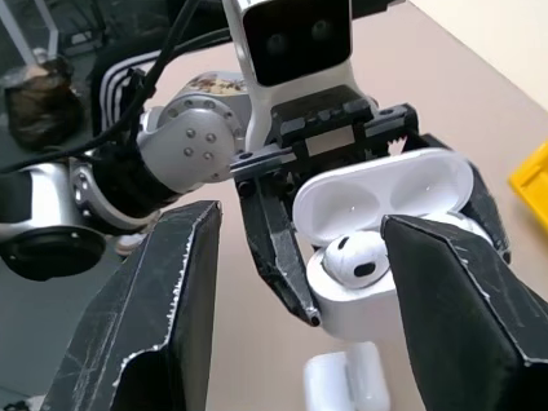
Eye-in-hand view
Question: Where along the depth axis is the surface at [363, 273], counting from the camera? Give it in inches. Format: JSON
Answer: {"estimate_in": 5.6}

Question: Work out how far the surface at [358, 371] is from the camera's viewpoint. Give it in inches. Format: JSON
Answer: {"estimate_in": 12.3}

Question: Between the surface at [151, 83] and the surface at [489, 295], which is at greater depth? Format: JSON
Answer: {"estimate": "surface at [151, 83]"}

